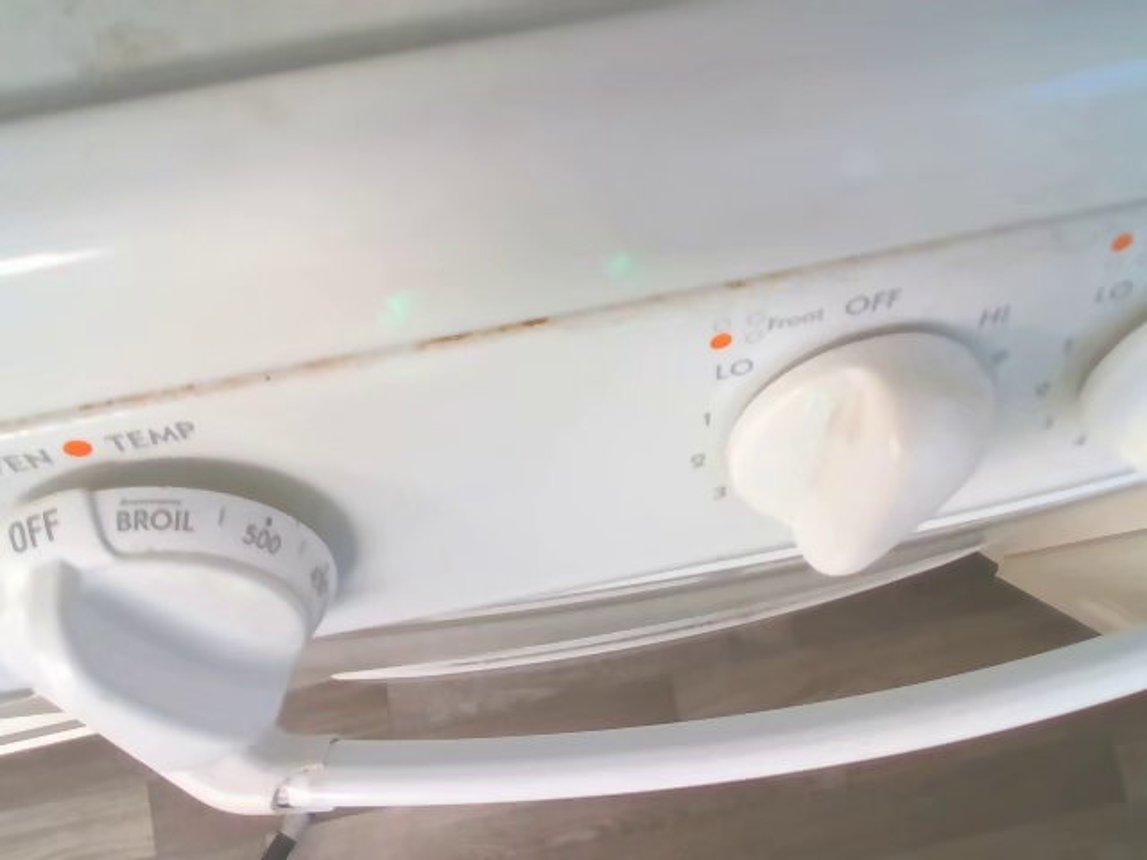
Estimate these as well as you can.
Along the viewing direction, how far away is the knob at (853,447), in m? 0.187 m
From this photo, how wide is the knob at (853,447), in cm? 4.8 cm
